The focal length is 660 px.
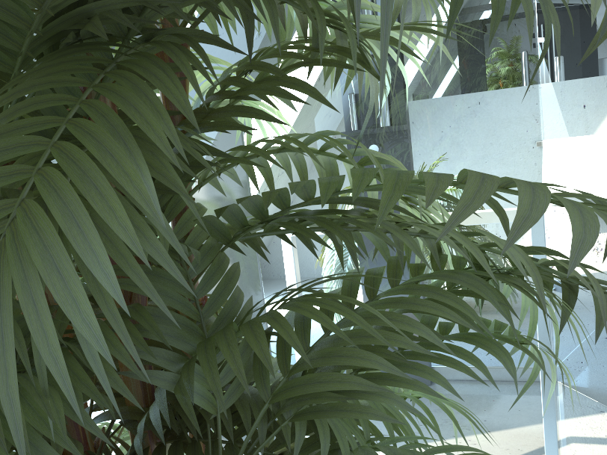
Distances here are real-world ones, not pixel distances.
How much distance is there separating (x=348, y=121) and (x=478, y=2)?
0.41 metres

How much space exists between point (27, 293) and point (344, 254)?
4.92 feet

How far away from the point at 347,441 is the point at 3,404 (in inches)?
14.2

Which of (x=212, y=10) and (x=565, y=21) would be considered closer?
(x=212, y=10)

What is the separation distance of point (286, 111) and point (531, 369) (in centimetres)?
91

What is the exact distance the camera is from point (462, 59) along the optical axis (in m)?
1.60

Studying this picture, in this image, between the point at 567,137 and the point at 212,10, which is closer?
the point at 212,10

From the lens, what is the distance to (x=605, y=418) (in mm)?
2284

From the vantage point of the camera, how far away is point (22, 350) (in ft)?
1.28

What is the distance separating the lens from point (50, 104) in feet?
1.29

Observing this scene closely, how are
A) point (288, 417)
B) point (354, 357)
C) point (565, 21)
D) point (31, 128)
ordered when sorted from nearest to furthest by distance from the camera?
point (31, 128) → point (354, 357) → point (288, 417) → point (565, 21)

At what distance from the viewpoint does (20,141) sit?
36cm

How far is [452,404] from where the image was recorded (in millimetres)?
704

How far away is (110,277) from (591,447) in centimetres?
215

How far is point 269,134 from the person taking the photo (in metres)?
1.79

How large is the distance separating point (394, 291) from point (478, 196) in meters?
0.23

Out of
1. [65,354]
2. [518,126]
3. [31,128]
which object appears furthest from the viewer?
[518,126]

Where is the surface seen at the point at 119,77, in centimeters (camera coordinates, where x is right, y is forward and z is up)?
(-12, 43, 10)

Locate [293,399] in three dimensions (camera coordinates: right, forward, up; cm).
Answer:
(-1, 56, -15)

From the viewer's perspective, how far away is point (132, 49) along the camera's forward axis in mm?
505

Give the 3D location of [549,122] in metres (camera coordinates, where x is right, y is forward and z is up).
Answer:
(0.90, 2.46, 0.38)

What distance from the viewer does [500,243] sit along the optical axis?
55 centimetres

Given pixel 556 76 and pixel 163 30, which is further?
pixel 556 76
